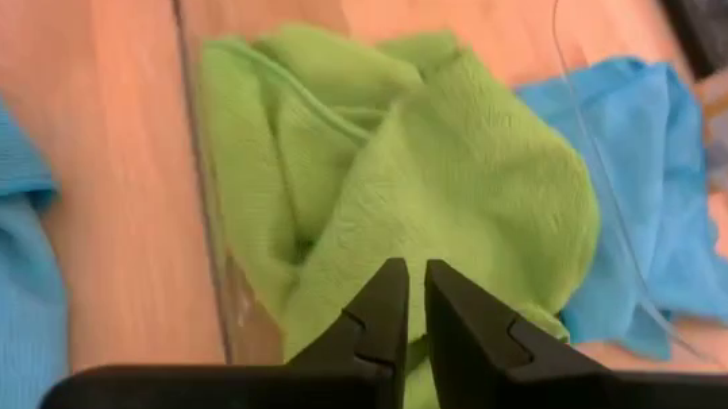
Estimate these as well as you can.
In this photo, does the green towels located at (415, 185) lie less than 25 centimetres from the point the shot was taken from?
yes
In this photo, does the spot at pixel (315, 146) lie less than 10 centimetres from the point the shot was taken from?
no
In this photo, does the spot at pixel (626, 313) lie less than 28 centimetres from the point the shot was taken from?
yes
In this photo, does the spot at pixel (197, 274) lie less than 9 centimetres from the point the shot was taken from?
no
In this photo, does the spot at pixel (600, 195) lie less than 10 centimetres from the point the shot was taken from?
no
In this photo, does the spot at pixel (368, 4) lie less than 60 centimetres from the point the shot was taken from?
yes
